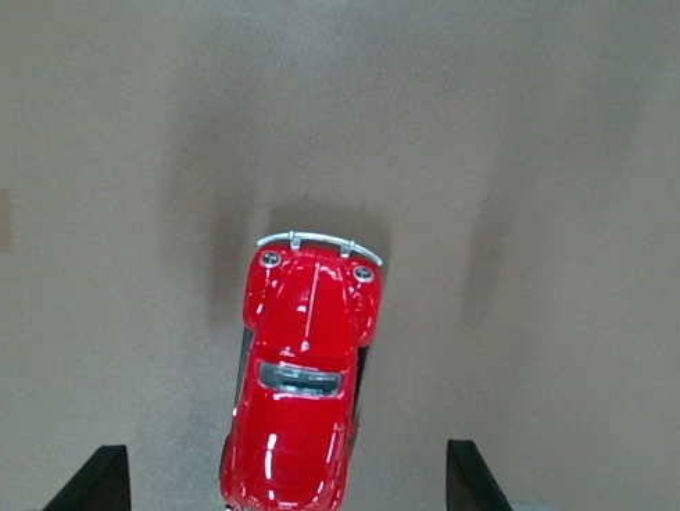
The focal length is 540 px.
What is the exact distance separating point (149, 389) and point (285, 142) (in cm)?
10.7

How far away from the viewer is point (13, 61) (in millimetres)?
178

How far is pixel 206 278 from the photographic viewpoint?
0.643 feet

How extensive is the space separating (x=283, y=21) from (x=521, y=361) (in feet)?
0.49

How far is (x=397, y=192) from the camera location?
19.0 centimetres

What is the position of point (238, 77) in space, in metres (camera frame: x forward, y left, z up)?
(0.181, 0.035, 0.060)

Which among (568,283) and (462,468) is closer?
(462,468)

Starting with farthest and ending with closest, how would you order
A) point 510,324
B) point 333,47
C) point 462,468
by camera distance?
point 510,324 → point 333,47 → point 462,468

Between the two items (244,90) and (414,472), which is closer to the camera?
(244,90)

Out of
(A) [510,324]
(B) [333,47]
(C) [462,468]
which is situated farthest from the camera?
(A) [510,324]

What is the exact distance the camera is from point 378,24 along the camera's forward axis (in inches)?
7.01

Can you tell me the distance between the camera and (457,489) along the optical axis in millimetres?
138

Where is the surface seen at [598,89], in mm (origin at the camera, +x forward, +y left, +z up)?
(184, -88, 56)

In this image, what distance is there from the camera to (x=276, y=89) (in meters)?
0.18

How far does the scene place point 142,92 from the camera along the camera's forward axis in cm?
18.1

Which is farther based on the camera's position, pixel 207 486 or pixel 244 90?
pixel 207 486

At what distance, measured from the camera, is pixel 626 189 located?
191mm

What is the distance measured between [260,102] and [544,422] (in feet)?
0.53

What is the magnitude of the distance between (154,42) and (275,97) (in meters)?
0.04

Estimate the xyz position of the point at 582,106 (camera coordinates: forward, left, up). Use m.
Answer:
(0.185, -0.083, 0.051)

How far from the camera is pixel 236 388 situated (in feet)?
0.66

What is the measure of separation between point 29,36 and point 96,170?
49mm

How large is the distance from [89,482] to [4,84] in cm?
13.6
